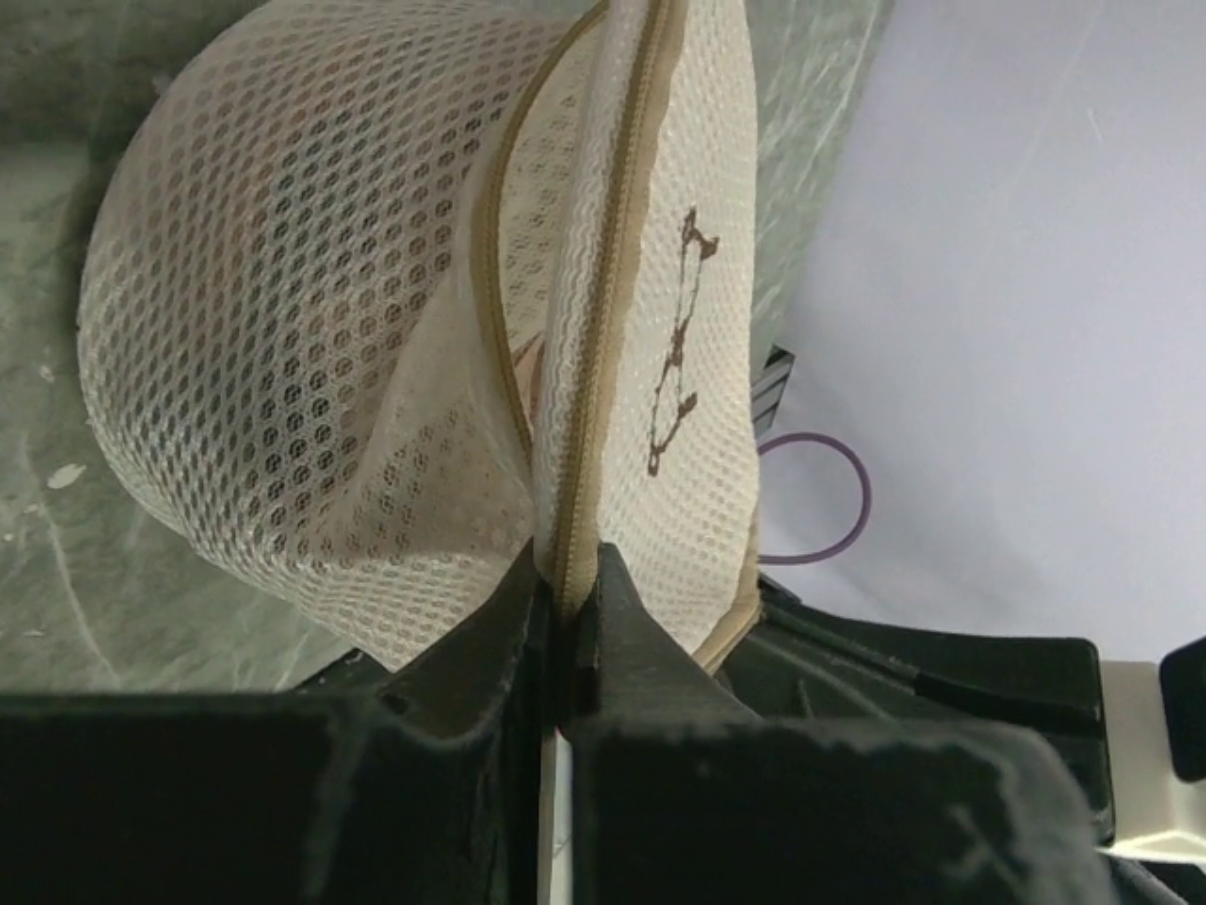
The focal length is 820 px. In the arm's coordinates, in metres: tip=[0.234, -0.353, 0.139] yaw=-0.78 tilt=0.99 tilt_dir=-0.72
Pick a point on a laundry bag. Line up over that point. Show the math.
Laundry bag: pixel (417, 278)
Spot straight below the gripper: (155, 313)
Offset right in the picture ≈ 0.012 m
Offset up in the picture ≈ 0.036 m
Picture right, in the arm's axes = (cos(yaw), sin(yaw)) = (cos(-0.78), sin(-0.78)) = (0.711, -0.703)
Picture up, in the arm's axes = (-sin(yaw), cos(yaw)) = (0.703, 0.711)
Move = offset right · picture right + offset up · picture up = 0.012 · (0.711, -0.703) + 0.036 · (0.703, 0.711) = (0.034, 0.017) m
Goal = tip + move = (0.234, -0.353) + (0.034, 0.017) = (0.268, -0.336) m
Length of the move = √(0.034² + 0.017²) = 0.038 m
Lined up before moving (within 0.02 m)? 0.038 ≥ 0.02, so no
